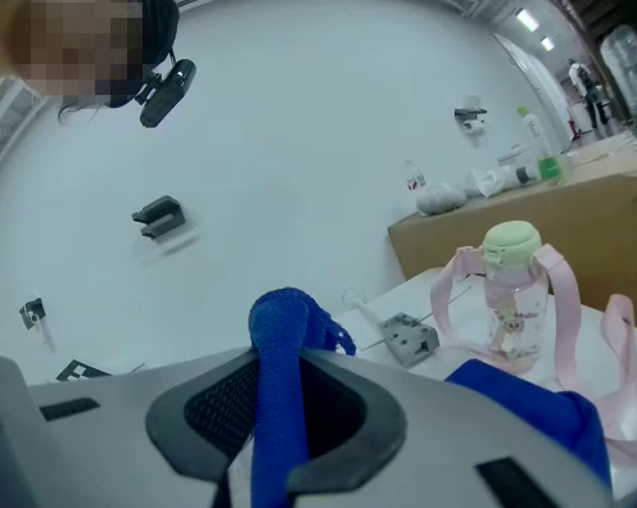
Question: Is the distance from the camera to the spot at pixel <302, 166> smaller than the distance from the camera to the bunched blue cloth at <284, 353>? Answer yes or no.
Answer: No

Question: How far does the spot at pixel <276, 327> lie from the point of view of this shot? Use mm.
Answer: 97mm

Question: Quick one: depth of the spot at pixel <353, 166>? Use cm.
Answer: 79.5cm

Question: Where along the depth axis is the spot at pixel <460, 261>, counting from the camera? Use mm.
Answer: 250mm

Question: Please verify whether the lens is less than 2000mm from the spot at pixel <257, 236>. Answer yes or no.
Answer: Yes

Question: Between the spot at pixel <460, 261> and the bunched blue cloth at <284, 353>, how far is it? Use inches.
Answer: 10.7in

